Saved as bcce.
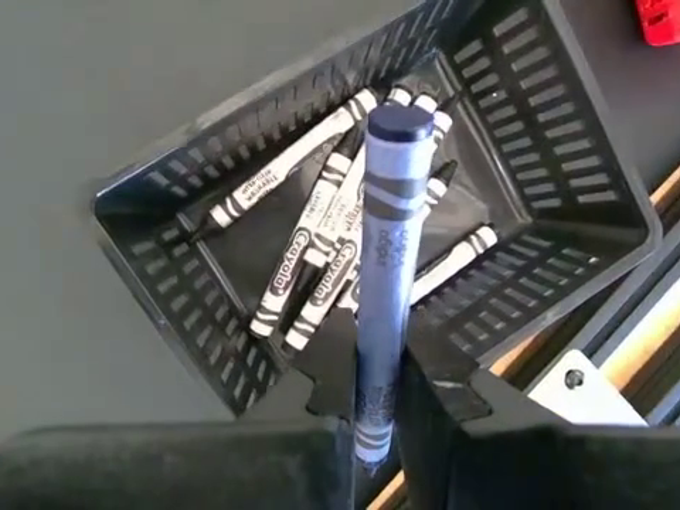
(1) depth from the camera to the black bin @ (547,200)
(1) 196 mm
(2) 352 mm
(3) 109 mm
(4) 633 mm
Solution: 1
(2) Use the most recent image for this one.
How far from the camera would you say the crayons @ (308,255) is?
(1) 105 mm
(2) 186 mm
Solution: 2
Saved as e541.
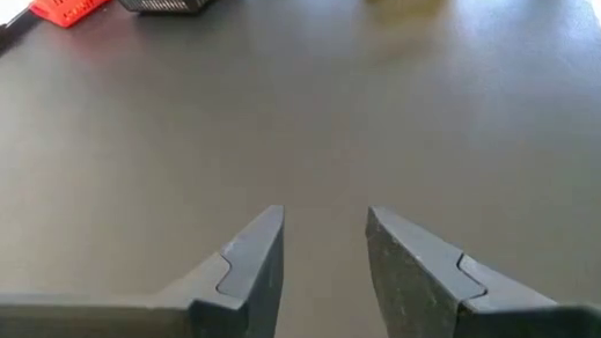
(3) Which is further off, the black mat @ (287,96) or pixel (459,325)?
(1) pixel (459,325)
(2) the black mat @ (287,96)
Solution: 2
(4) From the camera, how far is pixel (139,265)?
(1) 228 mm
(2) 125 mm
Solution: 1
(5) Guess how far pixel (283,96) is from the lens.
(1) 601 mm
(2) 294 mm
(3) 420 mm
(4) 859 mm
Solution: 2
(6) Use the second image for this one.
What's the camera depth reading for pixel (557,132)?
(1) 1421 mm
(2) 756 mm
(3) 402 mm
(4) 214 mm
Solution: 4
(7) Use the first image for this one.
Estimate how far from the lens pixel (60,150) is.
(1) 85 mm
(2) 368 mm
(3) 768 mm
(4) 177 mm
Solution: 4
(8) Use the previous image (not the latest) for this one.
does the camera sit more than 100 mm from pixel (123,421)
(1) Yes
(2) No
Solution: 1
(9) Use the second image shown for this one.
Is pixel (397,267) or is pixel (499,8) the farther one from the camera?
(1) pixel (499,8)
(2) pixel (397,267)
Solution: 1
